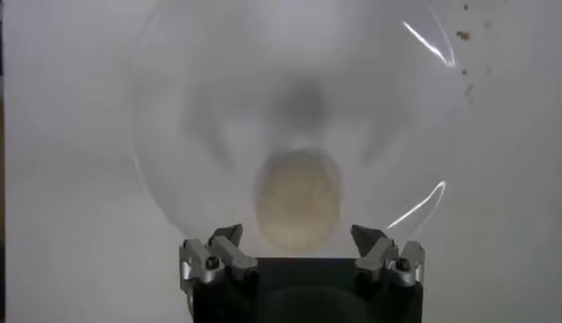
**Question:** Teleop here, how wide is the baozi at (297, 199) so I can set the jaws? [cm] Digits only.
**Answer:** 8.3

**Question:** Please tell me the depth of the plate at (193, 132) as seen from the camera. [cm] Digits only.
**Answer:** 27.0

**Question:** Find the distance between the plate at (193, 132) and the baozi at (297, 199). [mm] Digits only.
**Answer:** 118

